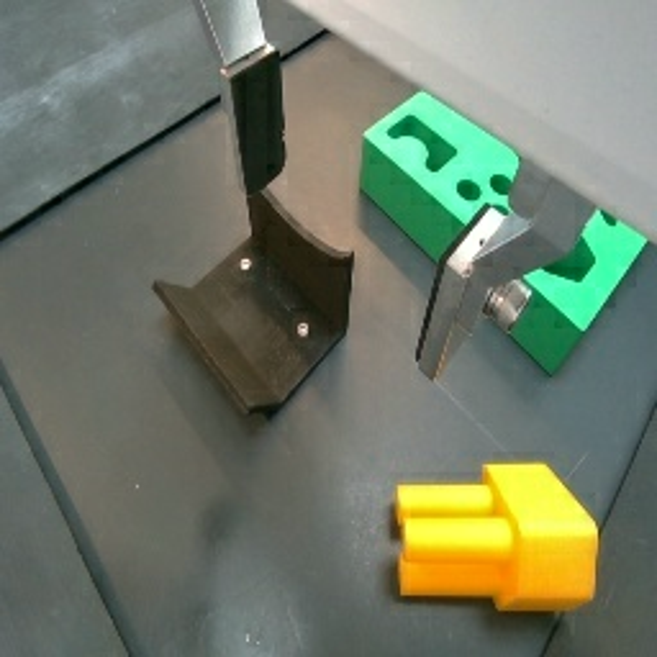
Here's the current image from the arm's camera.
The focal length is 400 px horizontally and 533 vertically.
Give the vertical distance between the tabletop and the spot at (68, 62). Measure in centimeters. 6.3 cm.
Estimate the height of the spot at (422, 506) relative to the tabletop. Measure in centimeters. 2.8 cm.
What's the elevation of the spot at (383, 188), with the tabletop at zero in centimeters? 2.0 cm.
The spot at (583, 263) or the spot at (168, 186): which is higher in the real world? The spot at (583, 263).
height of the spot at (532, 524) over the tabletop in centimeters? 6.5 cm.
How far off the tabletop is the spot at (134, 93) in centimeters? 3.3 cm.
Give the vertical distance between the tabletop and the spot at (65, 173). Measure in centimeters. 1.6 cm.
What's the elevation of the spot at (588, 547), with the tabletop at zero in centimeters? 6.4 cm.
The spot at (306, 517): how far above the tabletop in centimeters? 0.0 cm.
